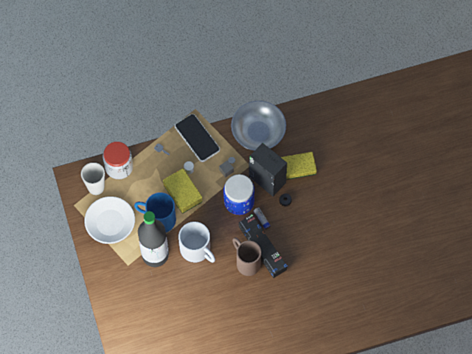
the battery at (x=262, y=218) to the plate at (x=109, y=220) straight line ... 0.43 m
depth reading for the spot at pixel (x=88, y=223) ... 4.41 m
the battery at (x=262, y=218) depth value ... 4.41 m
